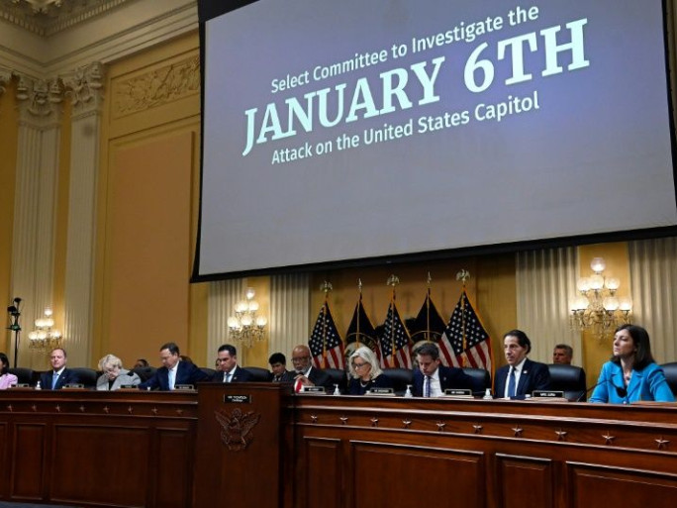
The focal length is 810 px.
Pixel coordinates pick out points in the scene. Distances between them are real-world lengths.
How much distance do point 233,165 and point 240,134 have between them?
37 centimetres

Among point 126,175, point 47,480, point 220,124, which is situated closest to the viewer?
point 47,480

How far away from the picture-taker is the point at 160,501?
17.1 ft

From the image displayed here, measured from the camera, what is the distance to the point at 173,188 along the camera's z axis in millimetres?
10609

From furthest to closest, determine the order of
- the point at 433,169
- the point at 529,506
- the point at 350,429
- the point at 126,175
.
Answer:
the point at 126,175 → the point at 433,169 → the point at 350,429 → the point at 529,506

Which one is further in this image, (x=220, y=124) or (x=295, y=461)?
(x=220, y=124)

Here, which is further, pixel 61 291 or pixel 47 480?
pixel 61 291

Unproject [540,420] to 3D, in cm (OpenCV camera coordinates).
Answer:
(92, 75, 366)

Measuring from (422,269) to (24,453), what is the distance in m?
4.07

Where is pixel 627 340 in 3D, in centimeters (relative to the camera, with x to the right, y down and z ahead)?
(147, 44, 413)

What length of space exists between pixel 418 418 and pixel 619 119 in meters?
3.39

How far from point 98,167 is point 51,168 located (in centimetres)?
110

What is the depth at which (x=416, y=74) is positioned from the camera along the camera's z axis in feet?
24.8

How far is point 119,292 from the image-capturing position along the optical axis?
11041mm

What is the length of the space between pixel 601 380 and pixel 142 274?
7.68m

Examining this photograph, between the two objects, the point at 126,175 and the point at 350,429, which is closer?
the point at 350,429

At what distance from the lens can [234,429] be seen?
15.9ft

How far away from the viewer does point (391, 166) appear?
770cm

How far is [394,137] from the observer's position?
25.2ft

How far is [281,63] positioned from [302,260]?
7.18 ft

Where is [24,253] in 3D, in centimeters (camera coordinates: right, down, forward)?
(-467, -1, 1194)

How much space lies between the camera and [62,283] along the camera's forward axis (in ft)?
38.8

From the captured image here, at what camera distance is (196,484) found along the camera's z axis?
496 cm
